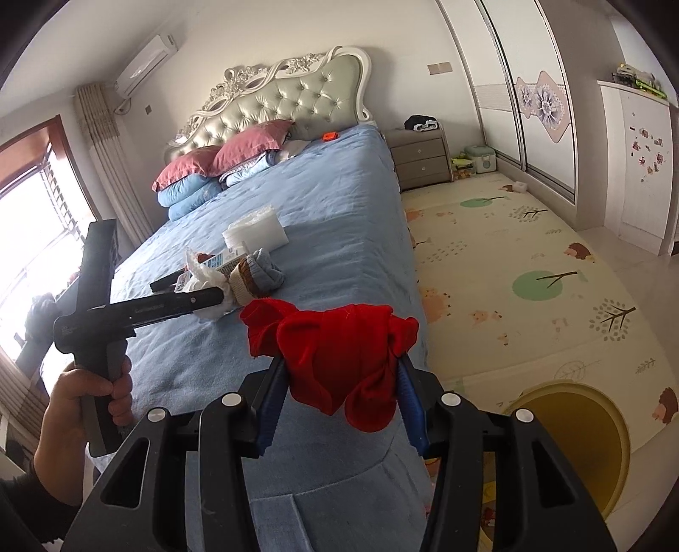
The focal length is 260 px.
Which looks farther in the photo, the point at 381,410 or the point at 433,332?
the point at 433,332

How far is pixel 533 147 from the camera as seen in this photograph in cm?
103.2

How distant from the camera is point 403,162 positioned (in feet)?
5.345

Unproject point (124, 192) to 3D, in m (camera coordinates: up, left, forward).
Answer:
(0.913, 2.090, 1.781)

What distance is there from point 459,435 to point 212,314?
25.9 centimetres

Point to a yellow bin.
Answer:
(586,442)

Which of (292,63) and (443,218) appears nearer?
(443,218)

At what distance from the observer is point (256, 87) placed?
1589mm

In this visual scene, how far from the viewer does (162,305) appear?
0.177 meters

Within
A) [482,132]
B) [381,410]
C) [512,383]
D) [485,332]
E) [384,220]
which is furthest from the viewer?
[482,132]

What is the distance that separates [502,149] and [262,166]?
1.711m

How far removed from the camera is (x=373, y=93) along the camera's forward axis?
1628mm

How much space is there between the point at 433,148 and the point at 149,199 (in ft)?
8.879

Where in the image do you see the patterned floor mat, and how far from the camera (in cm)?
(531, 255), 84.7 cm

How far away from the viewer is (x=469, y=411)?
0.068 m

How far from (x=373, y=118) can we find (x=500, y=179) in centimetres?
104.7

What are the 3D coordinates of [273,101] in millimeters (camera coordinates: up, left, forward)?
(1467, 515, 1652)

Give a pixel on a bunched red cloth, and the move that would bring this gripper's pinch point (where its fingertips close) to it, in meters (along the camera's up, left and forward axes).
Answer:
(335, 357), offset (0.007, 0.002, -0.023)

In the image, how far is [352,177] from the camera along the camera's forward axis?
0.580 meters

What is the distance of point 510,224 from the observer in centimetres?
104.8
